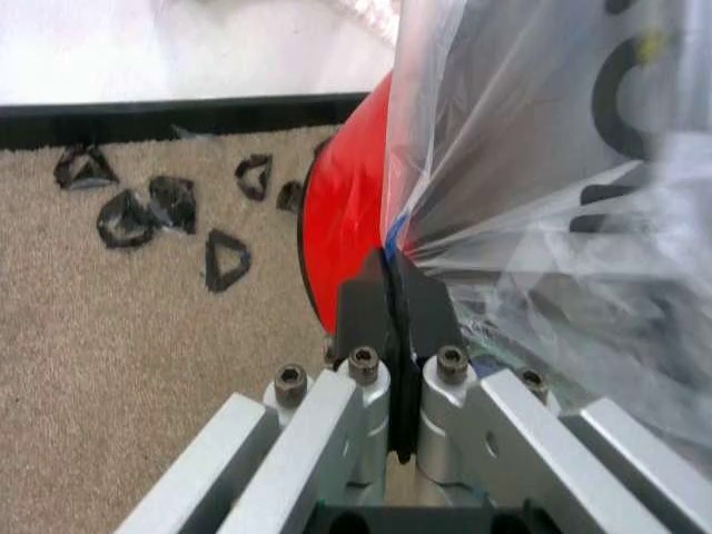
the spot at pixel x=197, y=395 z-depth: 415 millimeters
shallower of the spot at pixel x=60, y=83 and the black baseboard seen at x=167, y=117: The spot at pixel x=60, y=83
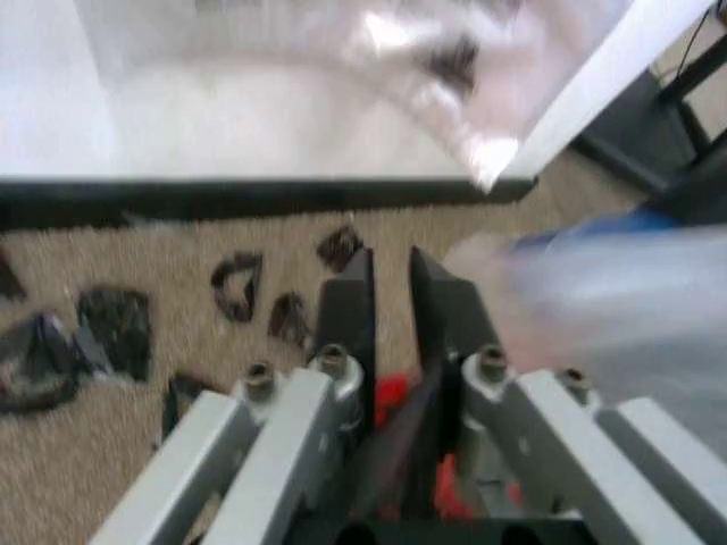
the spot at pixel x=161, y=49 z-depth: 219 millimeters
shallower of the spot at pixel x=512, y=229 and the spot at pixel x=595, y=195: The spot at pixel x=512, y=229
